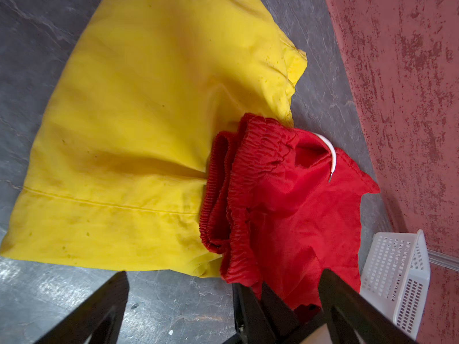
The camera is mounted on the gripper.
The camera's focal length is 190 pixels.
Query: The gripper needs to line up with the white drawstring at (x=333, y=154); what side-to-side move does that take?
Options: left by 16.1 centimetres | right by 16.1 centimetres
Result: right by 16.1 centimetres
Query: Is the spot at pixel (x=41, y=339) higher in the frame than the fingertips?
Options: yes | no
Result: no
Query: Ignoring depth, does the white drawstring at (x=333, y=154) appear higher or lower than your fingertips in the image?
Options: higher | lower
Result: higher
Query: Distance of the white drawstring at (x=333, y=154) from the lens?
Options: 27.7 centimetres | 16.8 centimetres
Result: 27.7 centimetres
